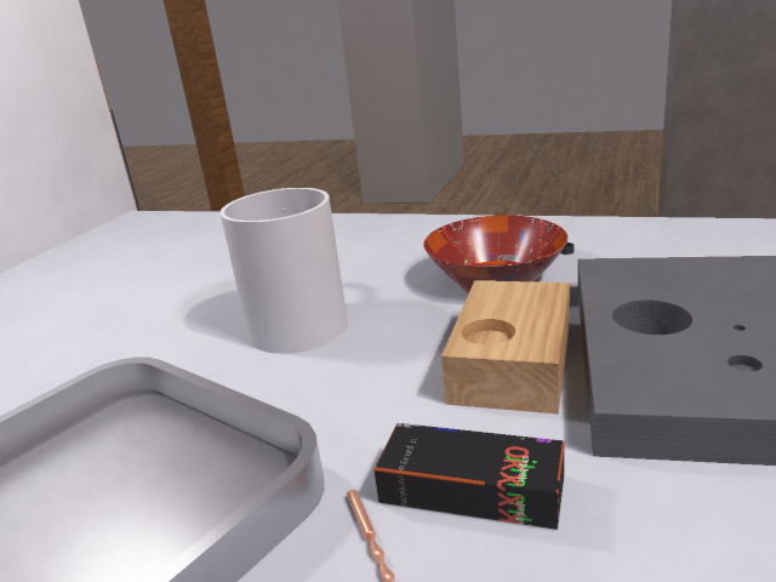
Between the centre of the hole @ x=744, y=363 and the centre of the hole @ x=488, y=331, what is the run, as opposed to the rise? Approx. 14.1 cm.
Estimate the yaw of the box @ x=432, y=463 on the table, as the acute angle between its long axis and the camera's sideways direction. Approx. 18 degrees.
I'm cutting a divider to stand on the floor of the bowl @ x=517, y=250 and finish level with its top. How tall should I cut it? Approx. 3.3 cm.
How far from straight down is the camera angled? Approx. 65 degrees.
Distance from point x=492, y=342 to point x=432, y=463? Approx. 11.4 cm.
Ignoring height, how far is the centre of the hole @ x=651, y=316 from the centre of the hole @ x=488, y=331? Approx. 10.5 cm.
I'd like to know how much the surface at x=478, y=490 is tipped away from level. Approx. 90 degrees.
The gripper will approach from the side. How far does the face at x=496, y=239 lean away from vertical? Approx. 38 degrees.
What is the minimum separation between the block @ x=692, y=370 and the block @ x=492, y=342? Approx. 0.8 cm.
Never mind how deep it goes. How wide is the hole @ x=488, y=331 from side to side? Approx. 3.3 cm.
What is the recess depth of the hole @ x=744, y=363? Approx. 0.6 cm.
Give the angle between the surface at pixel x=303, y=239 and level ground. Approx. 90 degrees.
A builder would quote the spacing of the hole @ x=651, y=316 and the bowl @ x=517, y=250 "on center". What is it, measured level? Approx. 16.0 cm.
